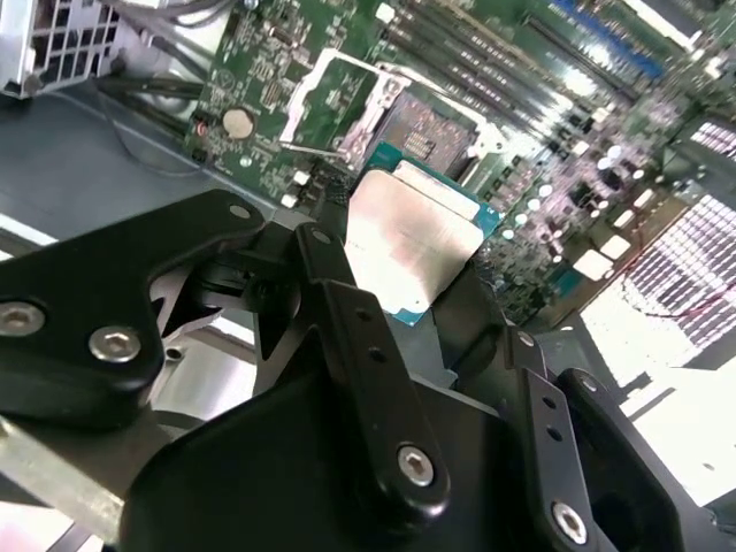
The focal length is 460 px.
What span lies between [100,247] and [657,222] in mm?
333

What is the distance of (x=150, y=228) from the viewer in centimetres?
8.7

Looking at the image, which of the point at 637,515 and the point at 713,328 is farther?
the point at 713,328

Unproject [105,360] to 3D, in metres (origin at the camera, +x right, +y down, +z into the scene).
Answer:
(-0.035, 0.012, 0.060)

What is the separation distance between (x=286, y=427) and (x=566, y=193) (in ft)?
1.020

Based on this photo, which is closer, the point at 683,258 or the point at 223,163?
the point at 683,258

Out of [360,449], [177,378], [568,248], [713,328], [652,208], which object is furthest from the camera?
[177,378]

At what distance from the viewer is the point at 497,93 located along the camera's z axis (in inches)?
11.48

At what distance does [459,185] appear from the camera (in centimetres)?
14.2

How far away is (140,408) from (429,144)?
0.279m

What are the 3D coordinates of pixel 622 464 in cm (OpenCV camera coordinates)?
(5.1, 3.8, 9.0)

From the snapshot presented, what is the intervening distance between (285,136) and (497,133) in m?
0.141

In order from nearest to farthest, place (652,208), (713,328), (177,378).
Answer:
1. (713,328)
2. (652,208)
3. (177,378)

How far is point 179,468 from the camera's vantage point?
2.18 inches

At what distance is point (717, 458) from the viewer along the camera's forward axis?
493mm

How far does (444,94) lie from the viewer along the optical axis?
0.294m

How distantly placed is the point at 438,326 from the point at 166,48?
27.8 centimetres

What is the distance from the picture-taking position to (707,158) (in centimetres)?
27.0

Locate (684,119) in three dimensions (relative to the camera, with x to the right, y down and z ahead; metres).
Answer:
(0.208, -0.101, 0.294)

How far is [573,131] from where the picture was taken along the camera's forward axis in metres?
0.296

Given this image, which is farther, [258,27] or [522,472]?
[258,27]

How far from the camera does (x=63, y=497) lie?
0.190 ft

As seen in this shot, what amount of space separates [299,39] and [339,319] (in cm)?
25.6
